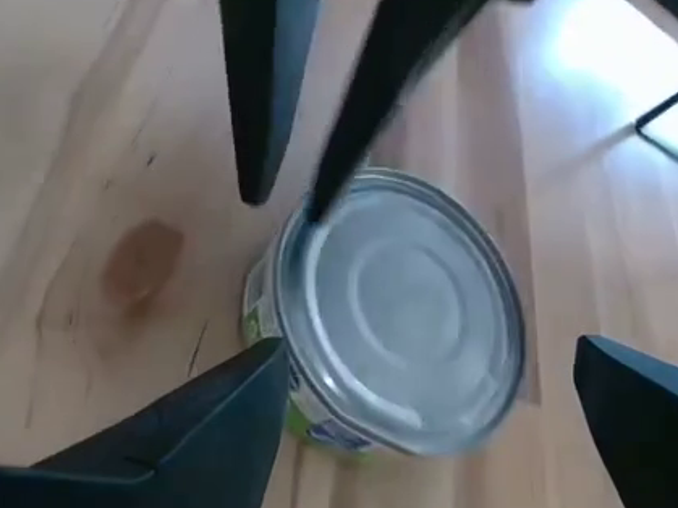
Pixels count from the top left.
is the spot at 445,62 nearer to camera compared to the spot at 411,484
no
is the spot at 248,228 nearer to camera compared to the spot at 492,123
yes
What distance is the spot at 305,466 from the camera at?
0.149 meters
